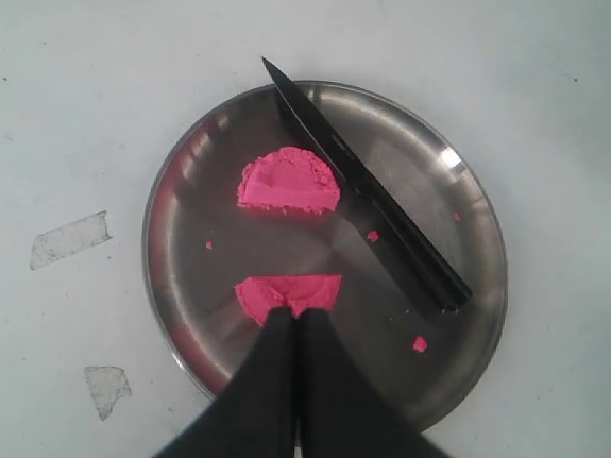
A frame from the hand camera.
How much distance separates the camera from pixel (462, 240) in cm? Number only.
40.4
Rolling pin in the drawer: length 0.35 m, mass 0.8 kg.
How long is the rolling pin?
0.35 m
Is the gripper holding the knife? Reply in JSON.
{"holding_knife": false}
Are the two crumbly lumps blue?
No, they're bright pink.
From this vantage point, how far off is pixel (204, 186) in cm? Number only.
36.4
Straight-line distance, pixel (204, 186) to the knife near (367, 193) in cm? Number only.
11.8
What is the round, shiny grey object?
It is a metal plate.
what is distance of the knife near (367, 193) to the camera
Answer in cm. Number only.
38.4
